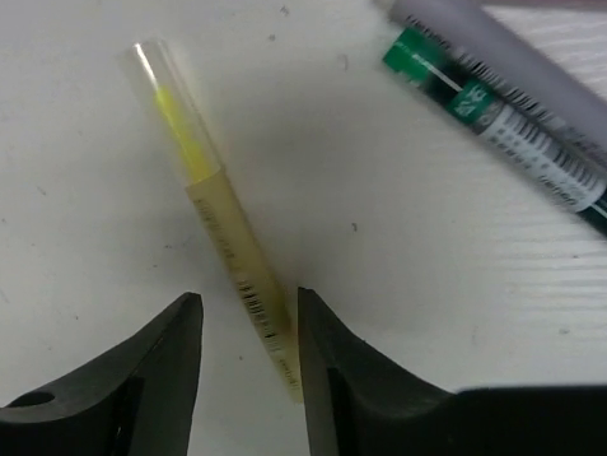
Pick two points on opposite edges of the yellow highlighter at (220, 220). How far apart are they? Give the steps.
Actual size ≈ 1.2 cm
Edge pixels: (206, 228), (241, 211)
Size in the image = √((241 − 206)² + (228 − 211)²) = 39 px
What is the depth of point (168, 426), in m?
0.094
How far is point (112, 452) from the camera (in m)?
0.061
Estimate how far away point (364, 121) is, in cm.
12.9
